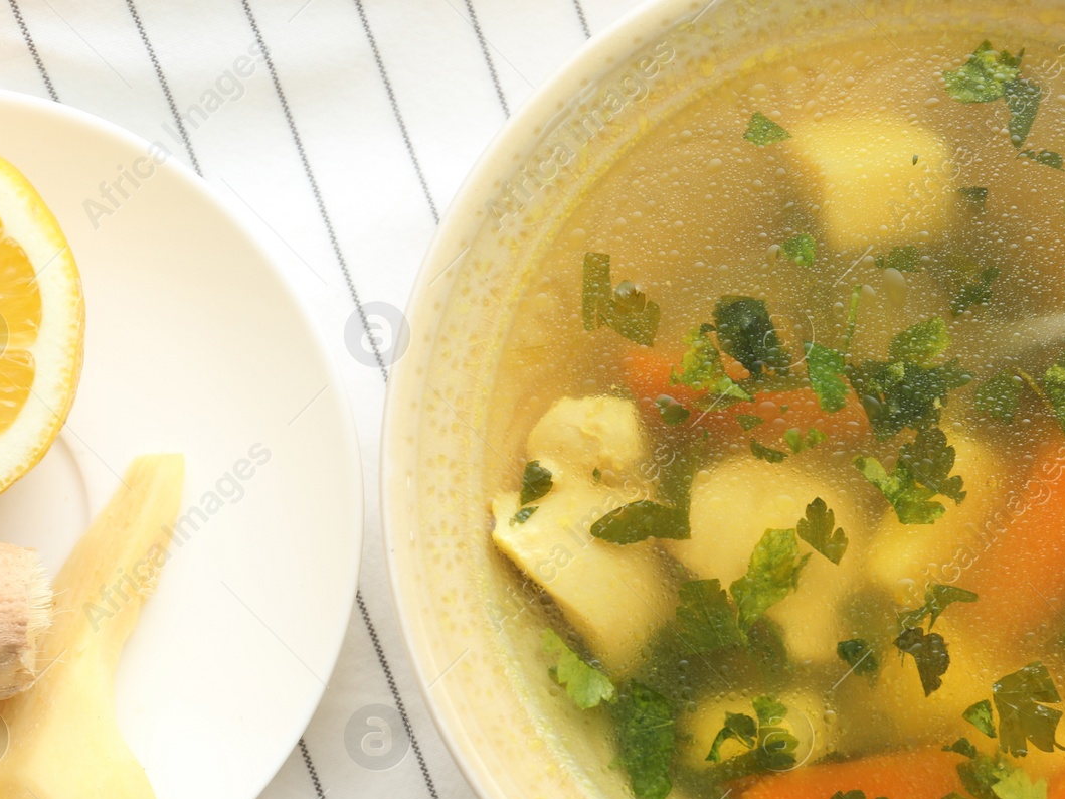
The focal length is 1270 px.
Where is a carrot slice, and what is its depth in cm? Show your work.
Position in the image: (726, 419)
Edges: (627, 380), (861, 429)
Apparent size = √((861 - 627)² + (429 - 380)²) = 239 px
Physical size ≈ 3.5 cm
Distance = focal length · physical size / apparent size = 1270 · 3.5 / 239 = 18.6 cm
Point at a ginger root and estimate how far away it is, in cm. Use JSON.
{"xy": [55, 720], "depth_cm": 20.7}
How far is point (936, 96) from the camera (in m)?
0.186
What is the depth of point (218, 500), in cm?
21.6
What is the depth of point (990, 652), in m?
0.189
